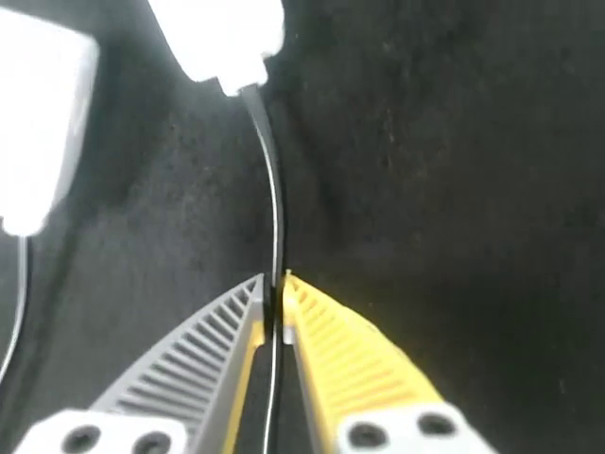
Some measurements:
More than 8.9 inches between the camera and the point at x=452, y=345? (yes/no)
no
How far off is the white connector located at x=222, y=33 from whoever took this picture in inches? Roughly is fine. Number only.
4
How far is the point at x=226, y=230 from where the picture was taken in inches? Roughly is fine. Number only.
5
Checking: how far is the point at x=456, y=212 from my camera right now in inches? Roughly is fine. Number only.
5
